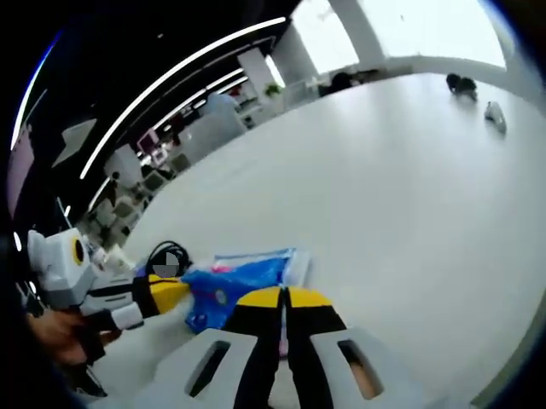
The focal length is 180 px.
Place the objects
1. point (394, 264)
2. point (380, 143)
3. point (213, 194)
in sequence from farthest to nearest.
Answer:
point (213, 194)
point (380, 143)
point (394, 264)

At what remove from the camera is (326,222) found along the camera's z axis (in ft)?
0.67

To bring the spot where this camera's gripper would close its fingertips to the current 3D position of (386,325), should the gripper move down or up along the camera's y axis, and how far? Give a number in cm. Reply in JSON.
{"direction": "down", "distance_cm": 3.2}

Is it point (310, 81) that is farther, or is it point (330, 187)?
point (310, 81)

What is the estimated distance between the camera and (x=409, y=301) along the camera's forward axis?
9.9 centimetres

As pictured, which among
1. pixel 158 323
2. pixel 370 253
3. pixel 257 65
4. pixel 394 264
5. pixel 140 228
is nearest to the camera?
pixel 394 264

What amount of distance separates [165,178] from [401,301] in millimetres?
3078

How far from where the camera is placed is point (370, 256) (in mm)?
146

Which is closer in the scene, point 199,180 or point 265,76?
point 199,180

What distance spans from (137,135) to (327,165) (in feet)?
21.38

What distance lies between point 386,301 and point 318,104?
89.6 cm

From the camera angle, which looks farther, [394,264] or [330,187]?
[330,187]

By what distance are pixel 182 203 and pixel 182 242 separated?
24.3 centimetres

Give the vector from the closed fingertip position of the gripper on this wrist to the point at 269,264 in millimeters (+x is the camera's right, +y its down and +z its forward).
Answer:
(-22, -6, 24)

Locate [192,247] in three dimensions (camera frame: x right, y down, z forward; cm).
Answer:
(-15.9, 7.1, 29.2)

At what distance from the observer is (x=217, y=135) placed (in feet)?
3.54

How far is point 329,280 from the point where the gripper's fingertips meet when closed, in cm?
3.9

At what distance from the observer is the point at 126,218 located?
83.59 inches

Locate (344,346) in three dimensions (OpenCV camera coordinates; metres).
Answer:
(0.024, 0.053, 0.051)

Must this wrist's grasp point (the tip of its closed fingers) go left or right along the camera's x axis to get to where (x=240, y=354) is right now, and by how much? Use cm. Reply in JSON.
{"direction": "left", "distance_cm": 2.6}

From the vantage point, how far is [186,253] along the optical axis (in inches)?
10.35

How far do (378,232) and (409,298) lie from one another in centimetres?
7.6

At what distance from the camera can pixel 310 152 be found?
0.37m

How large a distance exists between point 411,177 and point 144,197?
3.41m

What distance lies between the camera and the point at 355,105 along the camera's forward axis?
533 mm

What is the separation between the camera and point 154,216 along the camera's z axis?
0.61 metres

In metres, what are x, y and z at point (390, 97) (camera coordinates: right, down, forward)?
(0.395, -0.401, 0.479)
